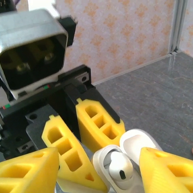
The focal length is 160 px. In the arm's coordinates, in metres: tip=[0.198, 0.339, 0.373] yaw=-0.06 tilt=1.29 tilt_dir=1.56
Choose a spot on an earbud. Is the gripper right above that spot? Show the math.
Earbud: at (120, 169)
Spot straight below the gripper: (102, 162)
Gap right in the picture ≈ 0.011 m
Gap up in the picture ≈ -0.005 m
Picture right, in the arm's axes = (cos(yaw), sin(yaw)) = (cos(-0.06), sin(-0.06)) = (0.998, -0.060)
Picture up, in the arm's axes = (-sin(yaw), cos(yaw)) = (0.060, 0.998)
Move = gap right × picture right + gap up × picture up = 0.011 × (0.998, -0.060) + (-0.005) × (0.060, 0.998) = (0.011, -0.006) m
Goal = tip + move = (0.198, 0.339) + (0.011, -0.006) = (0.209, 0.333) m
Distance to move = √(0.011² + (-0.006)²) = 0.013 m
Lined up (within 0.02 m)? 0.013 < 0.02, so yes
